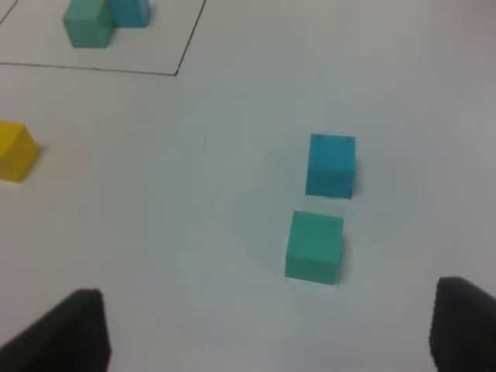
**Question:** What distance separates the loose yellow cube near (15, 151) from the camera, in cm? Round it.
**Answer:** It's about 44 cm away.

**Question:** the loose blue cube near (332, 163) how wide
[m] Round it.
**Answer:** roughly 0.04 m

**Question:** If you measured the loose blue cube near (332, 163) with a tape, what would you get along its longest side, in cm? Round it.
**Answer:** 6 cm, roughly.

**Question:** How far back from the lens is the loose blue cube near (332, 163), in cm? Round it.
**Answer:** The loose blue cube near (332, 163) sits about 40 cm away.

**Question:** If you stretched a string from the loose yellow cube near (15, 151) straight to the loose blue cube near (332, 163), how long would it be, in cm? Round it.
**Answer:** About 29 cm.

